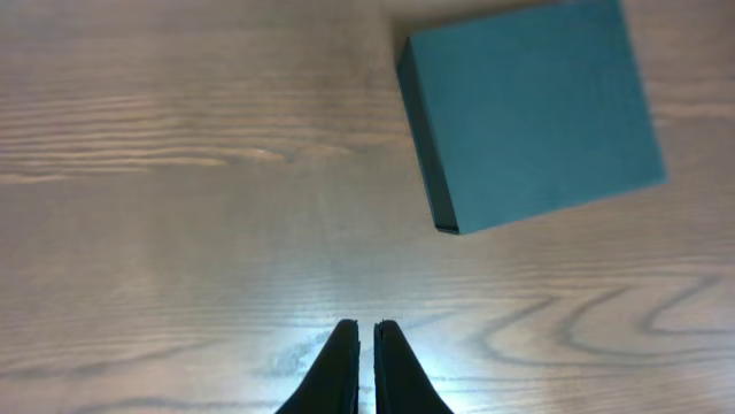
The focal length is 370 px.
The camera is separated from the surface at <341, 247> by three hundred ninety-five millimetres.
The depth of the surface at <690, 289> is four hundred twenty-two millimetres.
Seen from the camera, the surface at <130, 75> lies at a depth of three hundred eighty-five millimetres.
